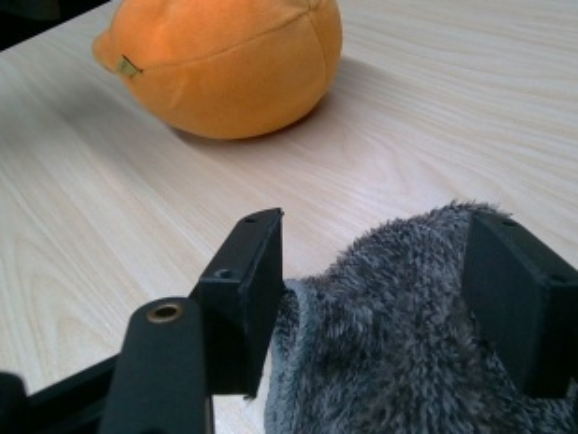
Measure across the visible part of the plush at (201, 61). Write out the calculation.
Physical size ≈ 14.6 cm
Opposite edges: (98, 61), (337, 61)
Size in pixels = 337 − 98 = 239 px
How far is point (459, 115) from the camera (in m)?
0.250
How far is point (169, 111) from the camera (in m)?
0.240
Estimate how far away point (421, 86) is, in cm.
27.6
